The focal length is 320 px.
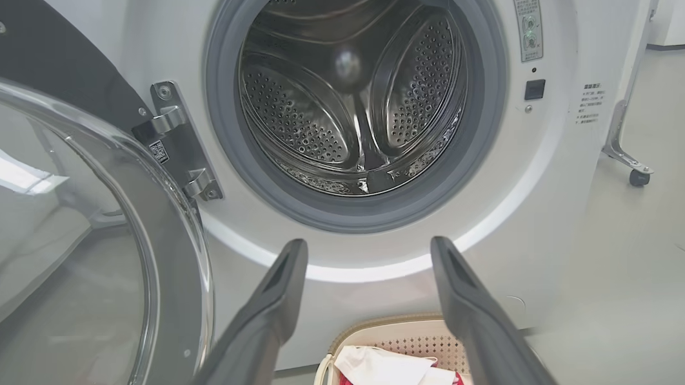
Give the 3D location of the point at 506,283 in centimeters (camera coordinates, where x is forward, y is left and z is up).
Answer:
(45.6, -24.5, -13.8)

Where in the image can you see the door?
(55, 248)

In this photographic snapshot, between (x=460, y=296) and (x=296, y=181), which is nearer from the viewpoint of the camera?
(x=460, y=296)

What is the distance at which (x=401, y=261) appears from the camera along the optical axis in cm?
44.3

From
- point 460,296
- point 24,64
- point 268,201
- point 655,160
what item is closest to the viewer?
point 460,296

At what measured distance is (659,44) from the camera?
227.9cm

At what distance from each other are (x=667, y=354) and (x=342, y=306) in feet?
1.80

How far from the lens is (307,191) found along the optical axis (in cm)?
41.2

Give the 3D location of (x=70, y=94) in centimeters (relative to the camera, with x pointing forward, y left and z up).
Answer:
(21.4, 18.1, 6.5)

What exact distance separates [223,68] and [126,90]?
8.4cm

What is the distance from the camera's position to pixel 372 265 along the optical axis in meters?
0.45

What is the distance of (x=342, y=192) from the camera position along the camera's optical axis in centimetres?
44.0

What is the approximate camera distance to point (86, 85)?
227 mm

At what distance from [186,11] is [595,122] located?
42.6 centimetres

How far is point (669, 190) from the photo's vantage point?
2.678 feet

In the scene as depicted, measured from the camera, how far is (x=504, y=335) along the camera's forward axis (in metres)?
0.06

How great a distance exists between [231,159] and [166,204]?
14.9 cm

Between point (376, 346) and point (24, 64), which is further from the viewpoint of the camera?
point (376, 346)
